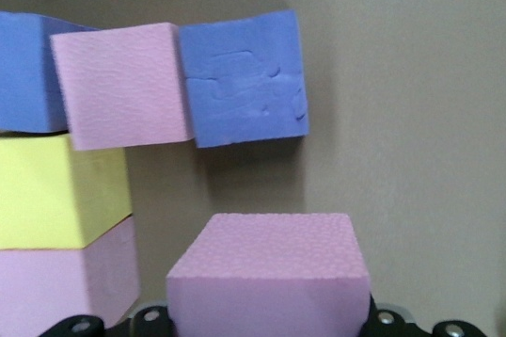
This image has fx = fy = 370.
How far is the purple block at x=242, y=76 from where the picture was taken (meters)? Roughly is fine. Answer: 0.18 meters.
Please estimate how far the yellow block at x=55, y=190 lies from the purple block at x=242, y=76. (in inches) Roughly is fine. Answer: 5 inches.
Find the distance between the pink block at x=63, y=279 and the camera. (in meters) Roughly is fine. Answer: 0.21 meters.
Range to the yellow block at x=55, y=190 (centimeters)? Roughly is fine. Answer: 20 centimeters.
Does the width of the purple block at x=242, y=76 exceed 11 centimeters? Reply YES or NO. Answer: NO.
